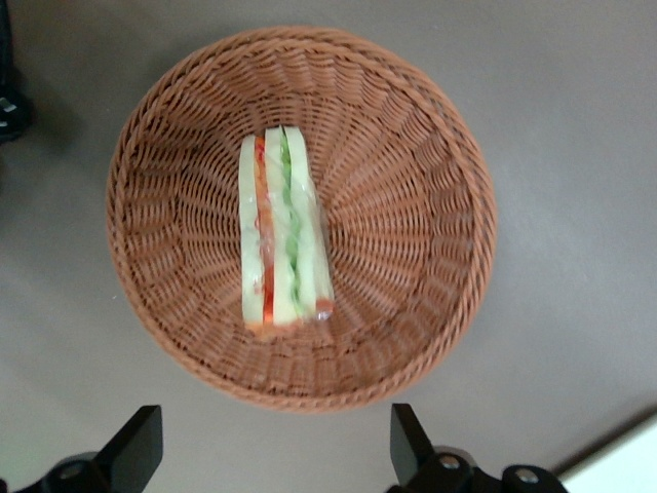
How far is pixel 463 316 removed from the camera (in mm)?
296

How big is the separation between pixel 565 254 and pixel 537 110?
0.397ft

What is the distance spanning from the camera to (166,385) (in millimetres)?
407

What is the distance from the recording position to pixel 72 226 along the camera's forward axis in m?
0.369

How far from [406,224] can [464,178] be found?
0.067 meters

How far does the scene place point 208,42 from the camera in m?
0.315

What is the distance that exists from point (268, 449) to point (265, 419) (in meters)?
0.037

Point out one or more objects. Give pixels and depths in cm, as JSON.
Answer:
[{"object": "sandwich", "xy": [279, 231], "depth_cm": 25.2}]

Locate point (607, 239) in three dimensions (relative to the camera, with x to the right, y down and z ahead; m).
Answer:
(0.229, -0.010, 0.328)

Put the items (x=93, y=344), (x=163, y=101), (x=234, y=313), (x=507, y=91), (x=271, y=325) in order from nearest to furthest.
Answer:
(x=271, y=325), (x=163, y=101), (x=507, y=91), (x=234, y=313), (x=93, y=344)

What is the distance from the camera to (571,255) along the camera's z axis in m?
0.334

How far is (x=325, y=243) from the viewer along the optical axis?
1.091ft

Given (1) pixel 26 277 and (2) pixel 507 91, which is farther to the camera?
(1) pixel 26 277

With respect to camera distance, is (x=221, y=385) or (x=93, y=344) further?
(x=93, y=344)

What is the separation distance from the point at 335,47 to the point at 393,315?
0.216m

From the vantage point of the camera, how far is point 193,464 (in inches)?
17.02

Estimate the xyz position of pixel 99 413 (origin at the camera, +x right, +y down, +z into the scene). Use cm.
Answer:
(-25.0, 17.4, 42.6)

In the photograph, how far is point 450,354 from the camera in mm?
368
